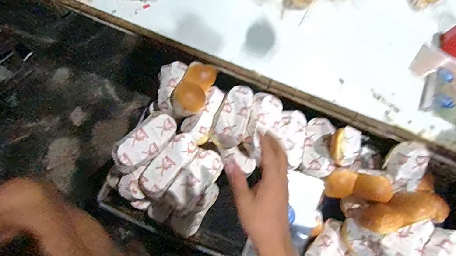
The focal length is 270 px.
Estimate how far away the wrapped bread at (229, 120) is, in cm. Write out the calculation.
Edge pixels: (241, 85), (224, 148)
Actual span: about 14.2 cm
Apparent span = sqrt((241 - 224)^2 + (148 - 85)^2) = 65 px
Depth = focal length * actual span / apparent span = 270 * 14.2 / 65 = 59.0 cm
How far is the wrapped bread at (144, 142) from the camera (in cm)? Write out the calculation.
Edge pixels: (115, 166), (174, 118)
Actual span: about 15.5 cm
Apparent span = sqrt((174 - 115)^2 + (166 - 118)^2) = 76 px
Depth = focal length * actual span / apparent span = 270 * 15.5 / 76 = 55.1 cm
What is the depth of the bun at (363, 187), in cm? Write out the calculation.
Edge pixels: (324, 183), (394, 189)
Actual span: about 14.9 cm
Apparent span = sqrt((394 - 324)^2 + (189 - 183)^2) = 70 px
Depth = focal length * actual span / apparent span = 270 * 14.9 / 70 = 57.5 cm
